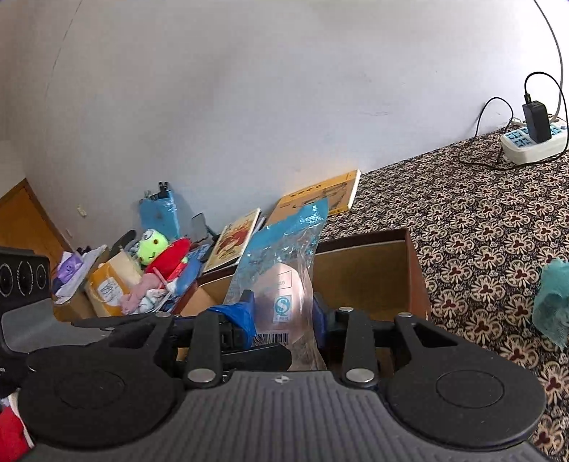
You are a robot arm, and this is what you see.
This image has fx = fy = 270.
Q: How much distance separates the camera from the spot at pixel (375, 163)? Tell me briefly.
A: The estimated depth of the spot at pixel (375, 163) from the camera is 25.9 in.
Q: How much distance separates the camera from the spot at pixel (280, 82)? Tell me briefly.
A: The estimated depth of the spot at pixel (280, 82) from the camera is 24.1 in.
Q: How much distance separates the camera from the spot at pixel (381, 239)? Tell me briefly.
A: The estimated depth of the spot at pixel (381, 239) from the camera is 9.9 in.
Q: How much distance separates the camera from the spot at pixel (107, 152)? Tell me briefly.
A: The estimated depth of the spot at pixel (107, 152) from the camera is 38.7 in.
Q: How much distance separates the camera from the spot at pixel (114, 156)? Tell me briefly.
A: The estimated depth of the spot at pixel (114, 156) from the camera is 38.6 in.
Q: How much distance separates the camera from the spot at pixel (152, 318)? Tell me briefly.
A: The estimated depth of the spot at pixel (152, 318) from the camera is 3.2 in.
